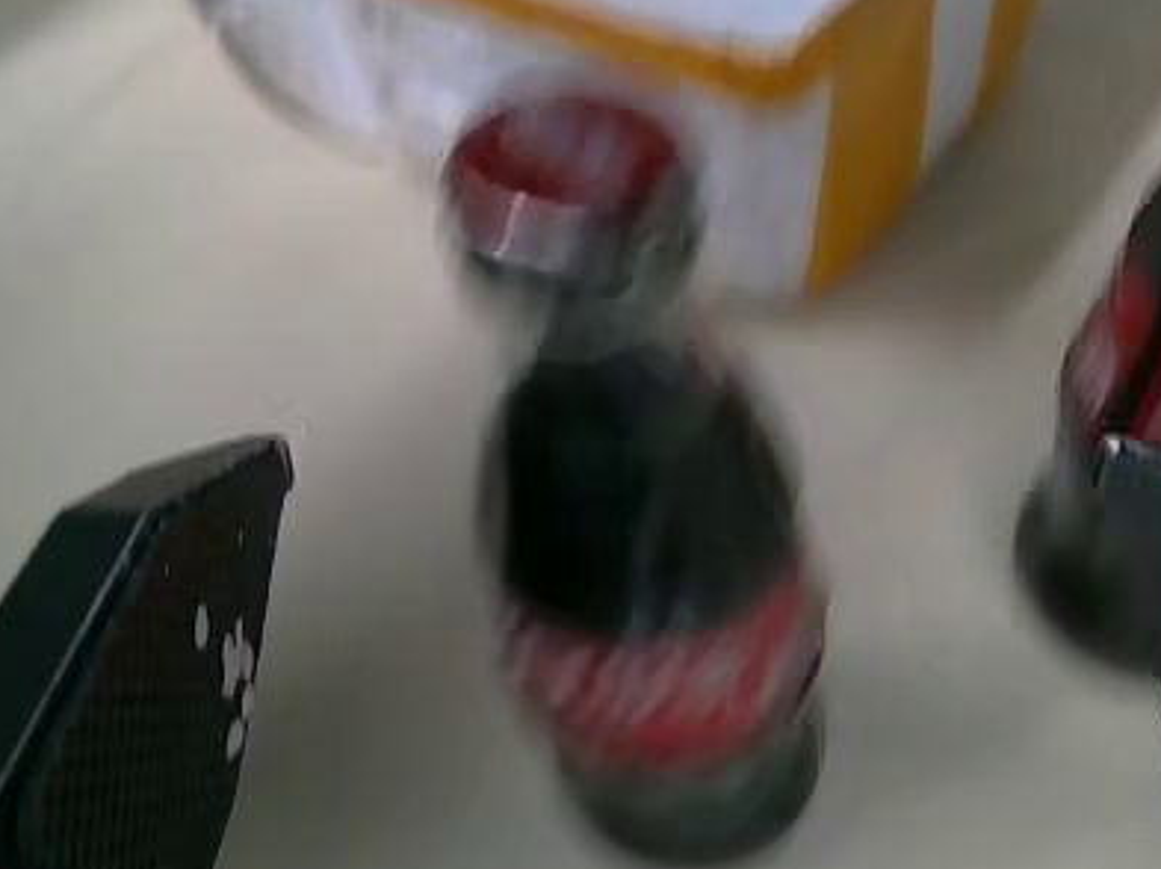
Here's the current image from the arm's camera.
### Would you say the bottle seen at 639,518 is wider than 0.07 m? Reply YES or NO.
NO.

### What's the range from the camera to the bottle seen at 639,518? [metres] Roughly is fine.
0.16

